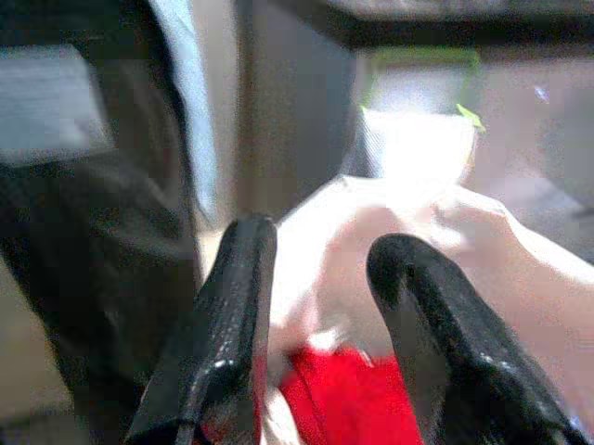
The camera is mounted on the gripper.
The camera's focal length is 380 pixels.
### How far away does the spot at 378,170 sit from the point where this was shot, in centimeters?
48.4 centimeters

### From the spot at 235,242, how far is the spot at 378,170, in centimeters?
42.6 centimeters

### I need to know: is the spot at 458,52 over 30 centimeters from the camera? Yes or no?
Yes

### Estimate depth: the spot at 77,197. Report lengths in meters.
0.253 meters

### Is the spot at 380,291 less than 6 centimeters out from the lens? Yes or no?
No

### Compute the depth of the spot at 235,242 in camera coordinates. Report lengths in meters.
0.081 meters

